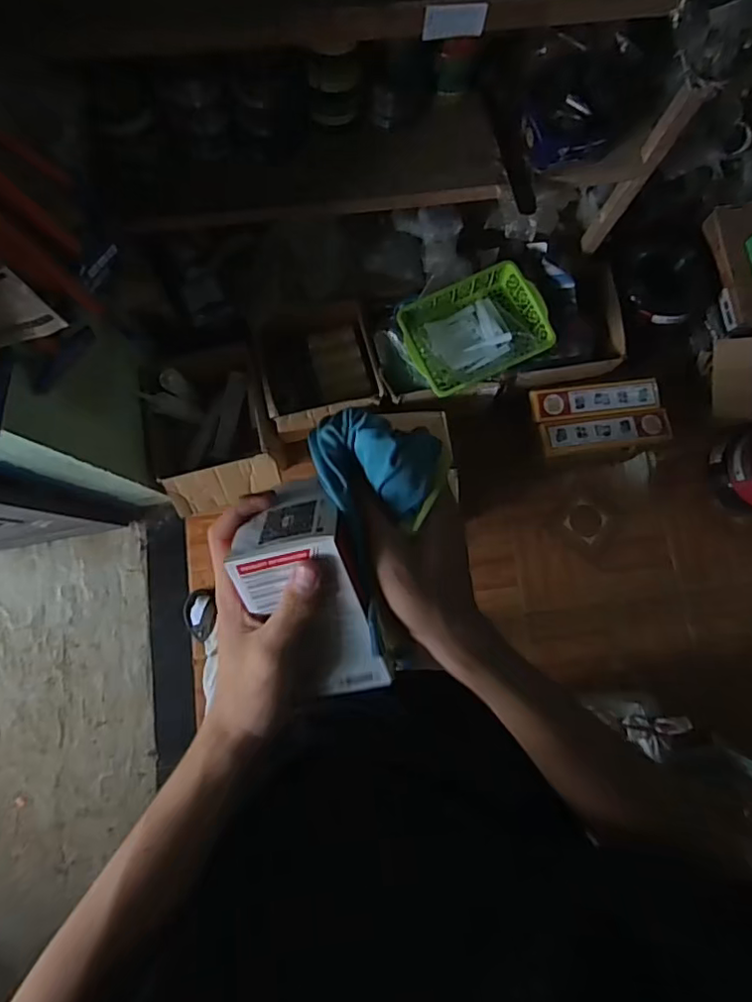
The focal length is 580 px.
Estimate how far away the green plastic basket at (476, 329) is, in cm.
127.4
